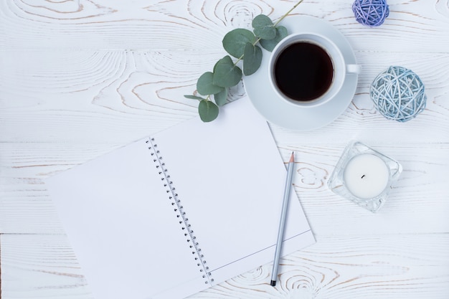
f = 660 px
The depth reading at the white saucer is 88.6 cm.
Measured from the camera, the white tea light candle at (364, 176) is 88.1 cm away.
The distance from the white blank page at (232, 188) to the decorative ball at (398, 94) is 25.8 cm.
